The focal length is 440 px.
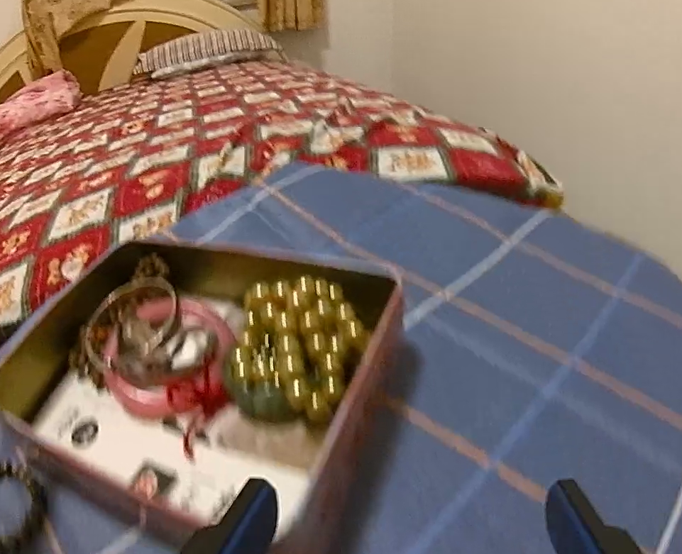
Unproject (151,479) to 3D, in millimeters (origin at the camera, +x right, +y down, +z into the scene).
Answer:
(-94, 89, 176)

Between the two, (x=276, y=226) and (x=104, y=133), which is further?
(x=104, y=133)

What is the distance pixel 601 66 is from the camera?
1.09 metres

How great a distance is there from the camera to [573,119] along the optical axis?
1272mm

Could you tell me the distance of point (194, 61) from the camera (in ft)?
5.38

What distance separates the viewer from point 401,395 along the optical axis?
0.695 ft

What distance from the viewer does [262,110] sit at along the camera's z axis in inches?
30.85

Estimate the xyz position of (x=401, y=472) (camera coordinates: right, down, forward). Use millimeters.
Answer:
(25, 86, 176)

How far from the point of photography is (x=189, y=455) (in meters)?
0.19

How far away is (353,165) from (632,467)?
15.83 inches

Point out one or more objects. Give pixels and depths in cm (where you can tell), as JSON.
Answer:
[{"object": "pink bangle", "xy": [151, 392]}, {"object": "blue plaid cloth", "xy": [597, 399], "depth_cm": 19.6}]

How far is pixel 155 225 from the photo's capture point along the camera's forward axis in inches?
16.07

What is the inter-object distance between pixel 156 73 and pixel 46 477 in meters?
1.84

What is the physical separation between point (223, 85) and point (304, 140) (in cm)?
83.8

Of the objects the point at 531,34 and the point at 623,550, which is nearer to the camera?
the point at 623,550

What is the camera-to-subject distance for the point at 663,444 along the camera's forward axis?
166 mm

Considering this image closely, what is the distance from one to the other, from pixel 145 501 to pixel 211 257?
16.1cm

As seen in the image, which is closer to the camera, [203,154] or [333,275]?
[333,275]
